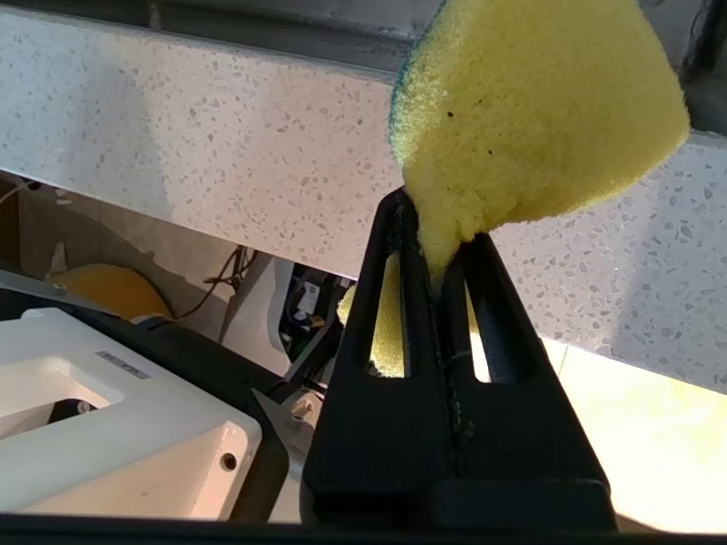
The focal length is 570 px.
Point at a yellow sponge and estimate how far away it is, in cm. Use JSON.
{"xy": [540, 114], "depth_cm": 11.0}
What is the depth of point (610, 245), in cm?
24.7
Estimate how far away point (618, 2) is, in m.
0.113
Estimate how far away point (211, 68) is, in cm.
30.8
